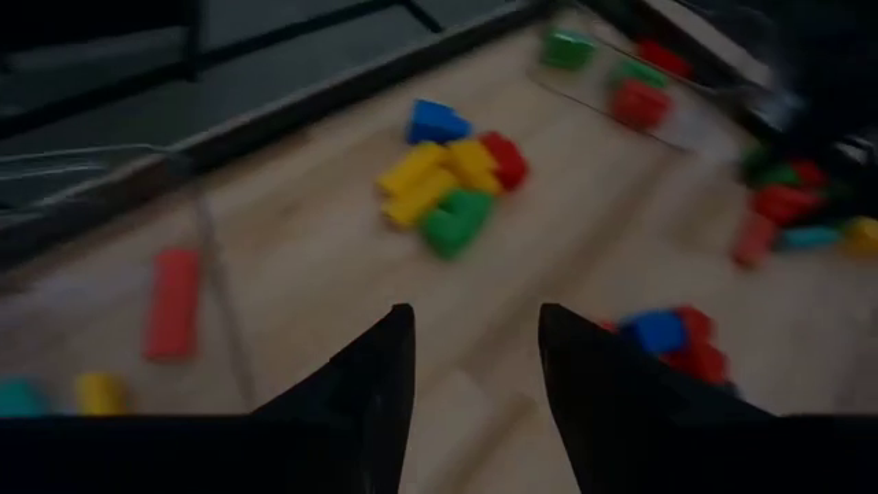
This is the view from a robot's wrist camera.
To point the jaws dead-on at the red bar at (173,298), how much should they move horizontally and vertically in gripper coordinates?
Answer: left: 194 millimeters, down: 78 millimeters
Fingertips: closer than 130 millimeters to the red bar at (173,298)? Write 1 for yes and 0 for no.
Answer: 0
